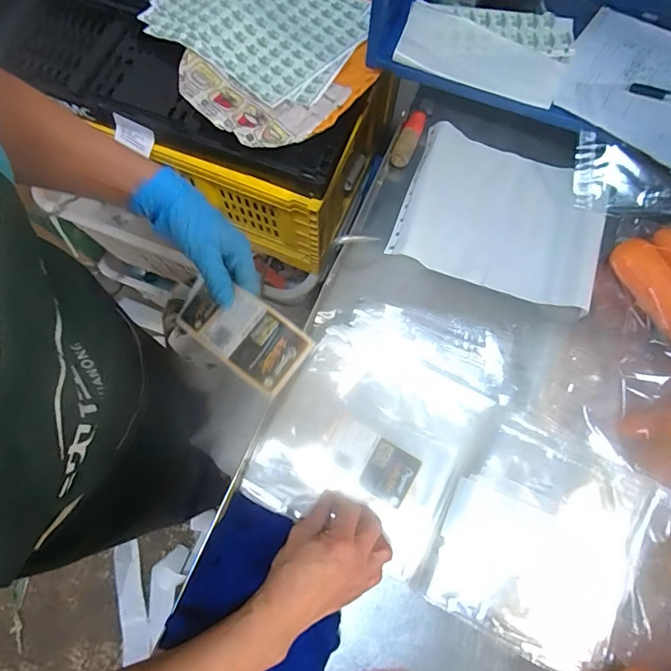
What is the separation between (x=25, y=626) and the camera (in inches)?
43.59

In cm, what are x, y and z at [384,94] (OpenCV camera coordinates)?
(8.8, -42.9, 80.4)

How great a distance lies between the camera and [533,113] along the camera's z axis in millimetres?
583

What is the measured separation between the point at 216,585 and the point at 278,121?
22.22 inches

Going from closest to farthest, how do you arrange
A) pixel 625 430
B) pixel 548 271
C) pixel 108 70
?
pixel 625 430 < pixel 548 271 < pixel 108 70

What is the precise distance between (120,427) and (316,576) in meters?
0.252

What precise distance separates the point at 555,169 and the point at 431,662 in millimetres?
604

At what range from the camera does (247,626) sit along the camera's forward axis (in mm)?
356

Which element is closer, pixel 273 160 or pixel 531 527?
pixel 531 527

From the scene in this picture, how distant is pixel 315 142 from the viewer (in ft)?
2.023

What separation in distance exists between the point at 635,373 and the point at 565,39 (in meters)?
0.439

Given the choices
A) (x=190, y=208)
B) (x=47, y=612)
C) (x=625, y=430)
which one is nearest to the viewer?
(x=190, y=208)

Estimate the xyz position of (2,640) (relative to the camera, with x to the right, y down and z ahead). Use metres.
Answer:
(-0.806, 0.740, 1.095)

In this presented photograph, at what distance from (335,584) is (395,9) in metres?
0.653

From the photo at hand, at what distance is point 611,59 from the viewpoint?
1.983 feet

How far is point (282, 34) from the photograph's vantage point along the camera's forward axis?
2.195 feet

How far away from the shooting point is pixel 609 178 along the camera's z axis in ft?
1.876

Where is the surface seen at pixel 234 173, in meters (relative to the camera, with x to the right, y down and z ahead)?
(-0.145, -0.233, 0.651)

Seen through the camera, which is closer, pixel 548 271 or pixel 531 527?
pixel 531 527

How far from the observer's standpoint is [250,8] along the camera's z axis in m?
0.672

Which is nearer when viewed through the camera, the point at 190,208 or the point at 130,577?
the point at 190,208

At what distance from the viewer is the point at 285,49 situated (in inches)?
26.25

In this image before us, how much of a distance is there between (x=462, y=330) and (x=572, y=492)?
20.2cm
